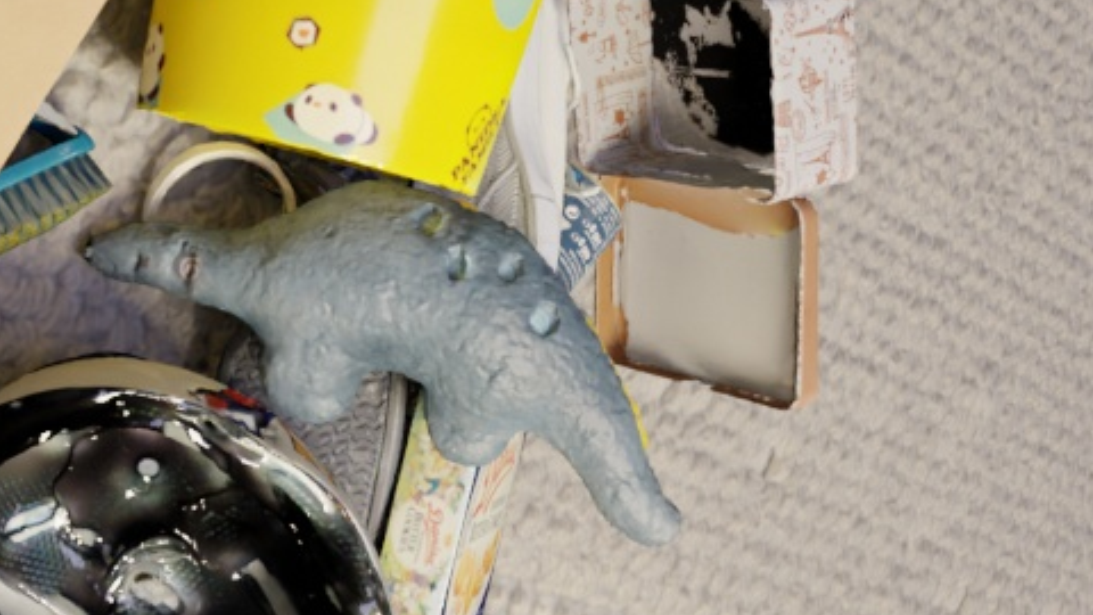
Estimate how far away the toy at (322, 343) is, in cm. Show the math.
Edges: (81, 253), (642, 445)
True size ≈ 31.7 cm
Size in pixels = √((642 - 81)² + (445 - 253)²) = 593 px
Focal length ≈ 2090 px
Depth = focal length × true size / size in pixels = 2090 × 31.7 / 593 = 111.7 cm
